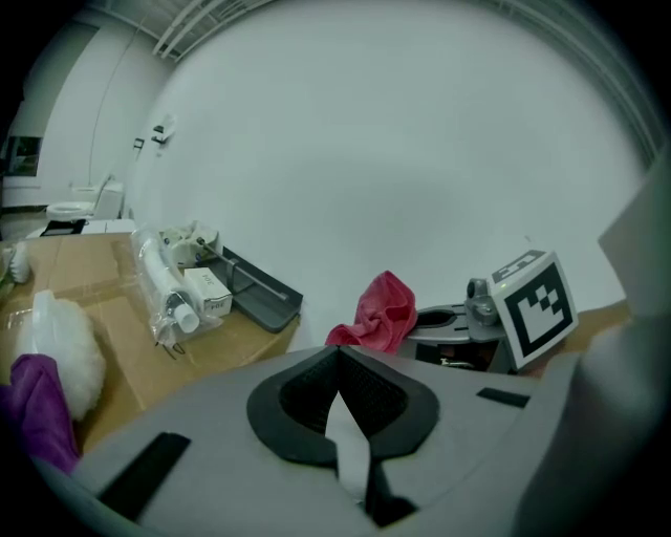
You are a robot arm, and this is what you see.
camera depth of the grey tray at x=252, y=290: 35.7 centimetres
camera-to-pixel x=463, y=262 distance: 25.9 centimetres
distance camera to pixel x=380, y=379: 6.7 centimetres
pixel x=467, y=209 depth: 24.5 centimetres
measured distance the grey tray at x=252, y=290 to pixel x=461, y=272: 46.2 centimetres
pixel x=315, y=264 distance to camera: 34.0 centimetres
